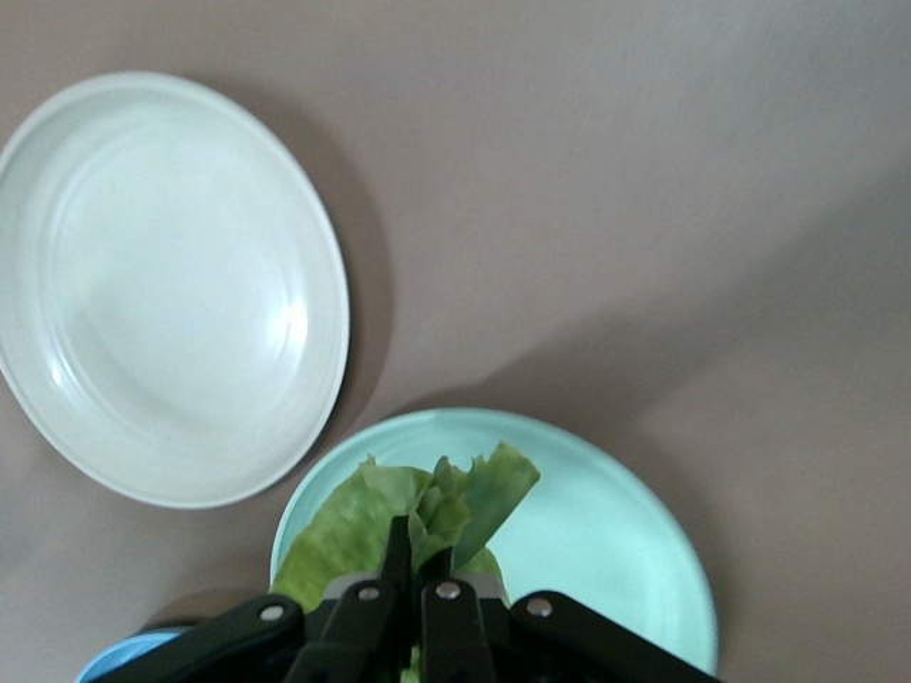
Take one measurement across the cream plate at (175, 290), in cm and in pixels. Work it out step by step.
Real span ≈ 20.2 cm
Edge pixels: (174, 77), (174, 505)
Span in the image = 505 − 77 = 428 px
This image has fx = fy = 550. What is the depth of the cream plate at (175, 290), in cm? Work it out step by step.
Depth = focal length × real span / span in the image = 550 × 20.2 / 428 = 26.0 cm
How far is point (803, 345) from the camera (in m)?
0.207
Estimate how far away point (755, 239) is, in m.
0.205
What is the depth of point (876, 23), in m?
0.184
